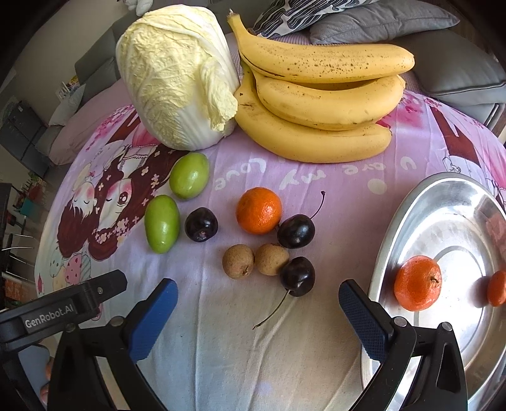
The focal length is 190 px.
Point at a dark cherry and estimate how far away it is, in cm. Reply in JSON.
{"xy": [201, 224], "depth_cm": 15.1}
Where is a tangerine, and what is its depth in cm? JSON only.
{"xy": [259, 209], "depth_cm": 13.7}
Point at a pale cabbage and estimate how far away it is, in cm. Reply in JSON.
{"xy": [178, 71], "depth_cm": 9.9}
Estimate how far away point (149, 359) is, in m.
0.130
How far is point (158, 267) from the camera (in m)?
0.164
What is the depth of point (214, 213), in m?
0.171
